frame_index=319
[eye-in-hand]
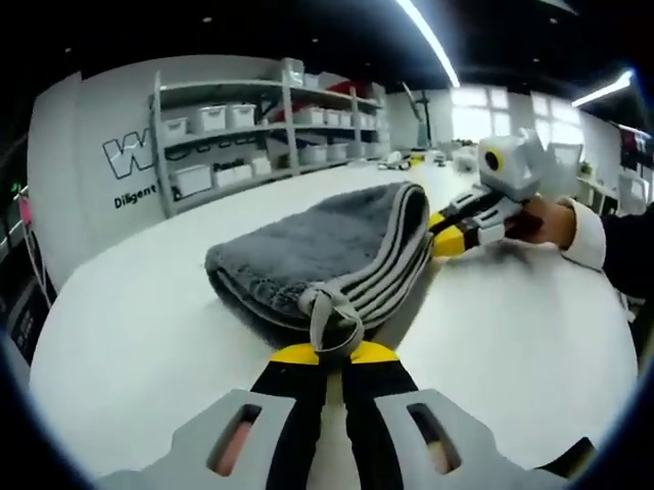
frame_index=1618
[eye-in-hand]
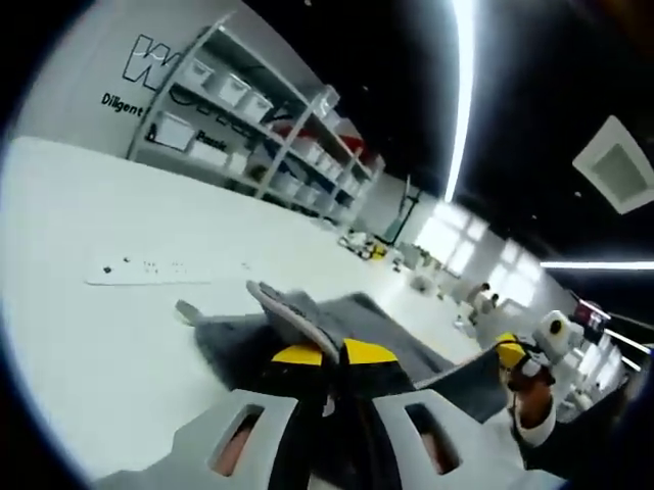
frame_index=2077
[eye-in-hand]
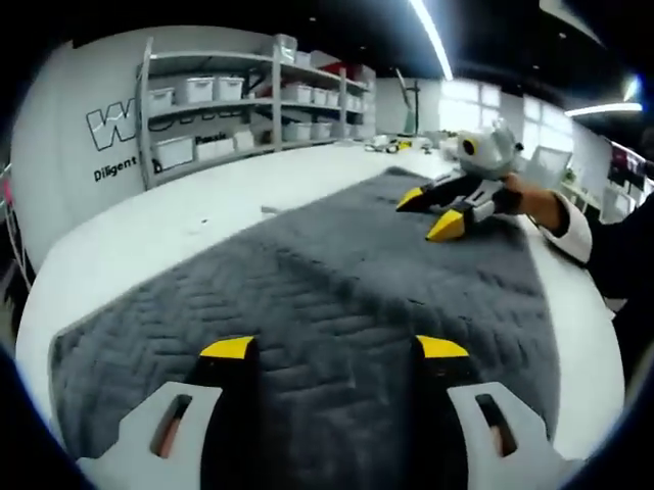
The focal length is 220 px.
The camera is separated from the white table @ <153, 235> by twenty-six centimetres.
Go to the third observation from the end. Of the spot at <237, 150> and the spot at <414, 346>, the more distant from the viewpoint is the spot at <237, 150>.
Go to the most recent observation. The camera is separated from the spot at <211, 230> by twenty-seven centimetres.
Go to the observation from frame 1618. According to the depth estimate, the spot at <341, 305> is thirty-nine centimetres from the camera.
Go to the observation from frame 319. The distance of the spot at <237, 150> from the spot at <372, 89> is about three hundred forty-nine centimetres.
